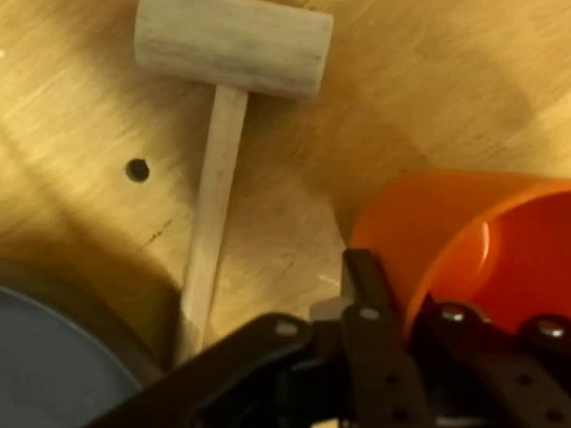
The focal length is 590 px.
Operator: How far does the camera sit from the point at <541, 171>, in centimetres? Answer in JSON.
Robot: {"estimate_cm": 22.8}
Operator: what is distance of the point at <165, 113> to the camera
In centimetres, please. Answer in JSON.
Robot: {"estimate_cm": 22.2}
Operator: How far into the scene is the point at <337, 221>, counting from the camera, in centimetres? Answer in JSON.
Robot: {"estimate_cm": 23.2}
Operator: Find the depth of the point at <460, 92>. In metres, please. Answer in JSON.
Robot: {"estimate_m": 0.221}
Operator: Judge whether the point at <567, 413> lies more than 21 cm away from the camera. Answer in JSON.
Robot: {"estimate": false}
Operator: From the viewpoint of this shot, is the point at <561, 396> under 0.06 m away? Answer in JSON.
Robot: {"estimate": false}
